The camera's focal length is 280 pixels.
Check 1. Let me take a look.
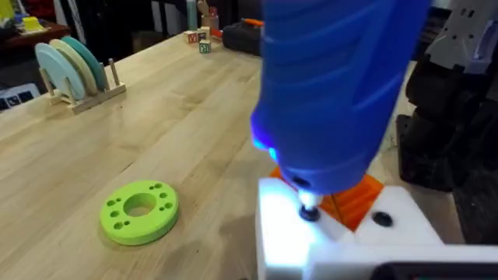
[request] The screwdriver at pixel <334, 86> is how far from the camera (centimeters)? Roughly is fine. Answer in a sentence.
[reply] The range from the camera to the screwdriver at pixel <334, 86> is 8 cm.
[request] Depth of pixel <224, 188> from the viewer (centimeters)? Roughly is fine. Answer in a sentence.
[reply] The z-distance from the camera to pixel <224, 188> is 39 cm.
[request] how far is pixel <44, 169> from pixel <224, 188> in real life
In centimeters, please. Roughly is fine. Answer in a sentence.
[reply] The distance from pixel <224, 188> to pixel <44, 169> is 26 cm.
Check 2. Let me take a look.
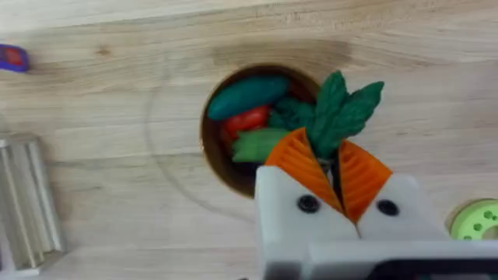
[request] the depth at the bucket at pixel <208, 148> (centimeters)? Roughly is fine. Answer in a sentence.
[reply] The bucket at pixel <208, 148> is at a depth of 31 cm.
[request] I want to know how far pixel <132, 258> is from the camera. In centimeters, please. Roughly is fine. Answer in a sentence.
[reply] Pixel <132, 258> is at a depth of 42 cm.
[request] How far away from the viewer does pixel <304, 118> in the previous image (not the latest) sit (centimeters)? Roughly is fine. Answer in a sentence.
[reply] The camera depth at pixel <304, 118> in the previous image (not the latest) is 8 cm.
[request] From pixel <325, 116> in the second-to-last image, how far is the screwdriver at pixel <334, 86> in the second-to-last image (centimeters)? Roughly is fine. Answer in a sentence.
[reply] Measured in 3D, the distance from pixel <325, 116> in the second-to-last image to the screwdriver at pixel <334, 86> in the second-to-last image is 1 cm.
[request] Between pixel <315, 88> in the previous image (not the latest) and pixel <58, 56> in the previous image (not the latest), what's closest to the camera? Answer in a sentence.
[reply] Between pixel <315, 88> in the previous image (not the latest) and pixel <58, 56> in the previous image (not the latest), the lens is nearest to pixel <315, 88> in the previous image (not the latest).
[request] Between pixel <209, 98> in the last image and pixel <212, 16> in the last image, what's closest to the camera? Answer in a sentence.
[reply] Comparing pixel <209, 98> in the last image and pixel <212, 16> in the last image, the smaller distance from the camera belongs to pixel <209, 98> in the last image.
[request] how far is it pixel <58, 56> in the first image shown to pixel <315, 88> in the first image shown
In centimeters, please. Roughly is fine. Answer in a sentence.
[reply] The distance of pixel <58, 56> in the first image shown from pixel <315, 88> in the first image shown is about 56 cm.
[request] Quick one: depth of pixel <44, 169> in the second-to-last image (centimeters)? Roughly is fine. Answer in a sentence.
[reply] The distance from the camera to pixel <44, 169> in the second-to-last image is 41 cm.
